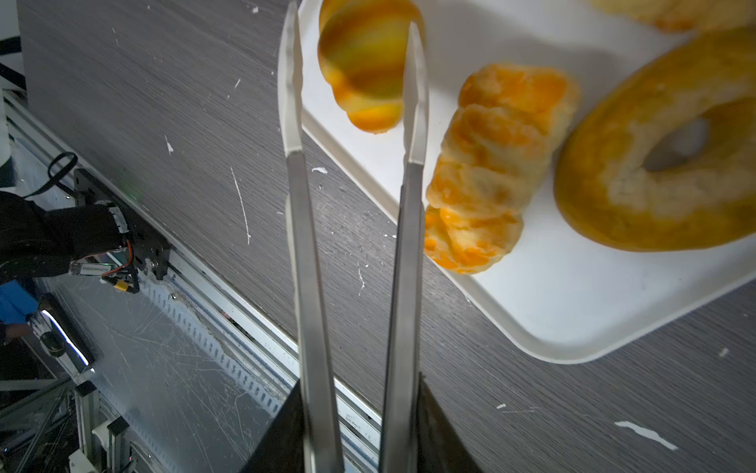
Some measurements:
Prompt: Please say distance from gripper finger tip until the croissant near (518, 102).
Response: 0.146 m

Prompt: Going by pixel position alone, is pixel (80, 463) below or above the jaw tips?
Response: below

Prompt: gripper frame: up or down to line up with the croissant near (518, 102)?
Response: up

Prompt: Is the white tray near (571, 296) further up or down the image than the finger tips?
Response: up

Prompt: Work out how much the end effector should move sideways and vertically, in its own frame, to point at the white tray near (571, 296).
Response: 0.147 m right; 0.027 m down

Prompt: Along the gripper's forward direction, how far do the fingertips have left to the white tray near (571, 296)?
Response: 0.082 m

